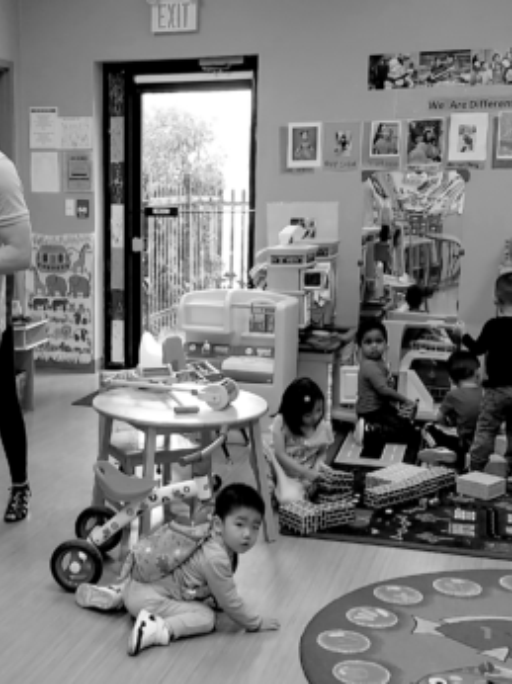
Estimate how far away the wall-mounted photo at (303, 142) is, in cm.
583.2
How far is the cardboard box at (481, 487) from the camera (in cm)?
412.9
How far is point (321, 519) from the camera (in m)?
3.697
